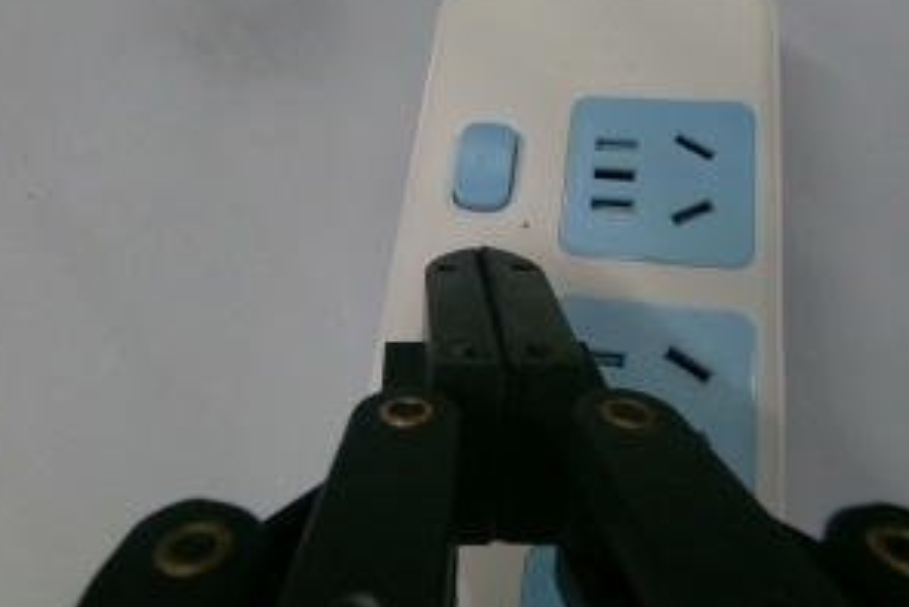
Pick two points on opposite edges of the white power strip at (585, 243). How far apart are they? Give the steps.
True size ~ 6.8 cm
Edges: (402, 243), (778, 243)
Size in pixels = 778 - 402 = 376 px
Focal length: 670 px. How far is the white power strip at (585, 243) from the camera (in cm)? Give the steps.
Distance from the camera = focal length * true size / size in pixels = 670 * 6.8 / 376 = 12.1 cm
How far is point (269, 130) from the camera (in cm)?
18.1
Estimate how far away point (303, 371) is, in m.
0.155
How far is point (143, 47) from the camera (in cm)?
20.1
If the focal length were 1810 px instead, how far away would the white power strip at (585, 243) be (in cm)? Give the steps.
Distance from the camera = focal length * true size / size in pixels = 1810 * 6.8 / 376 = 32.7 cm
